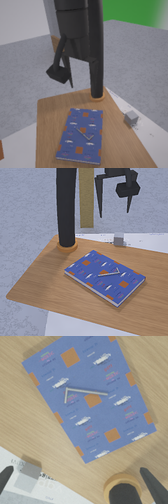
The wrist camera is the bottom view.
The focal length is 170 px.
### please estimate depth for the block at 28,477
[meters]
0.366 m.

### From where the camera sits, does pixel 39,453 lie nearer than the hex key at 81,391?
No.

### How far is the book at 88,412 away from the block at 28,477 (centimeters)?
19.2 cm.

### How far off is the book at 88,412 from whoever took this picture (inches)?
13.5 in.

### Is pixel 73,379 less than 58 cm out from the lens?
Yes.

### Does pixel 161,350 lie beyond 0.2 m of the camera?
Yes.

